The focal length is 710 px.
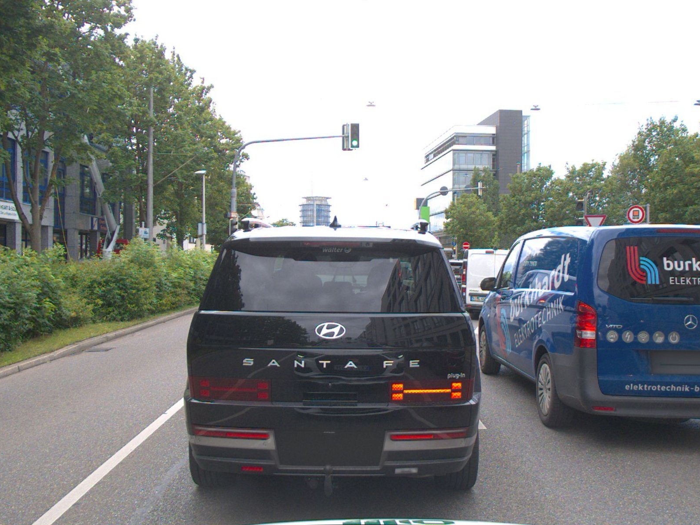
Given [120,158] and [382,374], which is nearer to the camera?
[382,374]

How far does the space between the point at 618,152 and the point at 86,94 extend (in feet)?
153

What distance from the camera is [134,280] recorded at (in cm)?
1671

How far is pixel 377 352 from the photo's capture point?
12.4 feet

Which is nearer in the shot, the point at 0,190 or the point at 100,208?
the point at 0,190

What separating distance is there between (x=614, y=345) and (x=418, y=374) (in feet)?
8.41

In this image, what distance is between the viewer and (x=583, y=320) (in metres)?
5.90

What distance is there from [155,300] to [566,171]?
4833 cm

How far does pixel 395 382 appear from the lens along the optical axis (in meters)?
3.85

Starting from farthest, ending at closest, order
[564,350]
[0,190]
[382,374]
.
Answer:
[0,190] > [564,350] > [382,374]

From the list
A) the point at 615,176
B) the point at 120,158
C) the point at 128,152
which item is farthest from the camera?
the point at 615,176

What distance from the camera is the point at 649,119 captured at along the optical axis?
2434 inches

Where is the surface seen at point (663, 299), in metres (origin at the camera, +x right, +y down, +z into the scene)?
(2.53, 0.28, 5.66)

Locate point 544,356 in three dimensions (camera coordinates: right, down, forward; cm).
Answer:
(191, 88, 690)

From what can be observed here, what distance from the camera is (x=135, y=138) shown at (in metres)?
45.3

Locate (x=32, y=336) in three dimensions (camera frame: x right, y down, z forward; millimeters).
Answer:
(-5887, 1299, 13192)

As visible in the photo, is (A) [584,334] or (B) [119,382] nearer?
(A) [584,334]

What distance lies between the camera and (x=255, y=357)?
3.77 meters

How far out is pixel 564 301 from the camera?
6.37 metres

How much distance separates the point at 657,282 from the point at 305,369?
3.36m

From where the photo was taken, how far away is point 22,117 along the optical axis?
28.7 meters

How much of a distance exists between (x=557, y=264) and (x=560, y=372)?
39.2 inches

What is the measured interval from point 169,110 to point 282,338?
140ft
